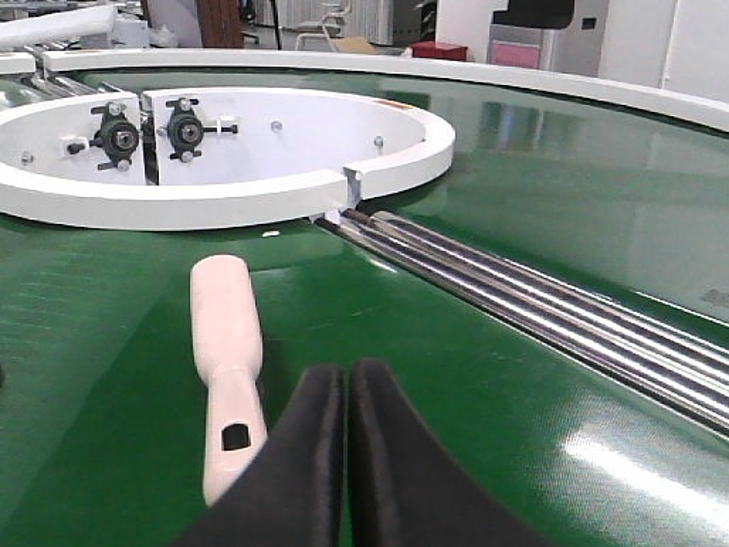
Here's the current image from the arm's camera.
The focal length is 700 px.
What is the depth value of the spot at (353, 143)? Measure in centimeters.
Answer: 114.1 cm.
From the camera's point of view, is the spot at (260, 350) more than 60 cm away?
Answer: No.
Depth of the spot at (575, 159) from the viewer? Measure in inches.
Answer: 38.9 in.
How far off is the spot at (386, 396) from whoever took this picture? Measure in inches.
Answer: 4.2 in.
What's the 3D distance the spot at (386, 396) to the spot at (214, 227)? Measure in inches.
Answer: 23.0 in.
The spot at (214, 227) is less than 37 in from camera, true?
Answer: Yes.
